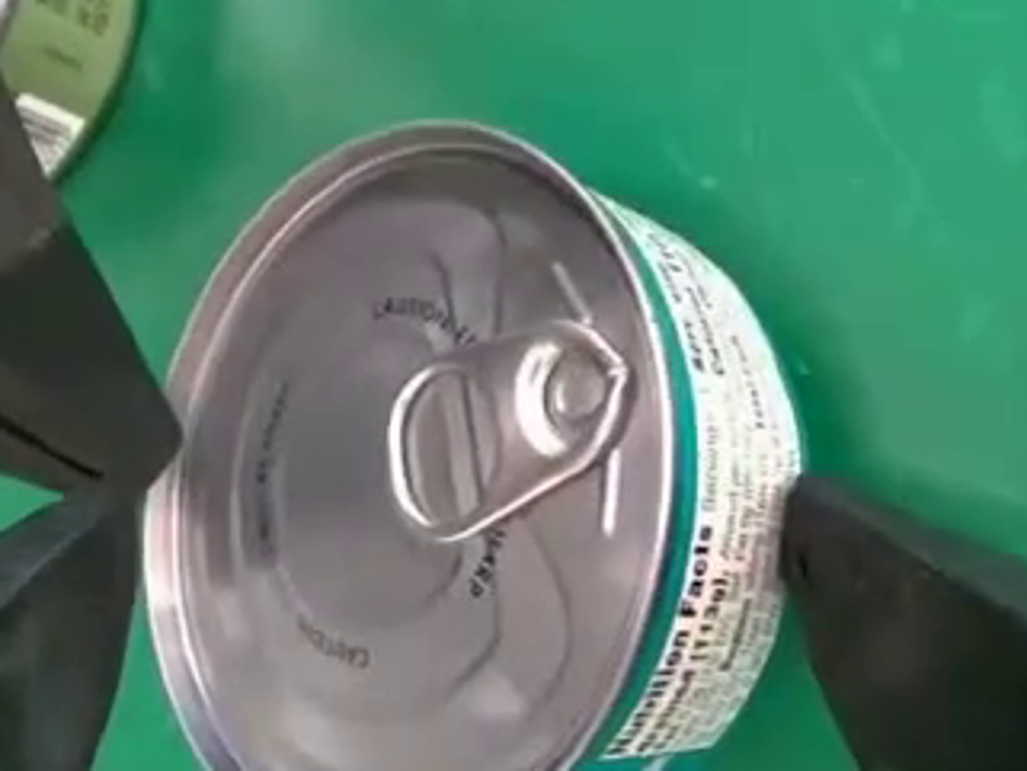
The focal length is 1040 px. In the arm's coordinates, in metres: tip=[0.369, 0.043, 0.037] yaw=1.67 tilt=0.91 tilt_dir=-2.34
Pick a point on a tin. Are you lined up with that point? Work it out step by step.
Tin: pixel (423, 491)
Going straight down, the gripper lands at: (498, 530)
Gap right in the picture ~ -0.010 m
Gap up in the picture ~ 0.005 m
Picture right, in the arm's axes = (cos(yaw), sin(yaw)) = (cos(1.67), sin(1.67)) = (-0.099, 0.995)
Picture up, in the arm's axes = (-sin(yaw), cos(yaw)) = (-0.995, -0.099)
Move = gap right * picture right + gap up * picture up = -0.010 * (-0.099, 0.995) + 0.005 * (-0.995, -0.099) = (-0.004, -0.010) m
New position = tip + move = (0.369, 0.043) + (-0.004, -0.010) = (0.365, 0.033) m
Length of the move = sqrt((-0.004)**2 + (-0.010)**2) = 0.011 m
Lined up (within 0.02 m)? 0.011 < 0.02, so yes
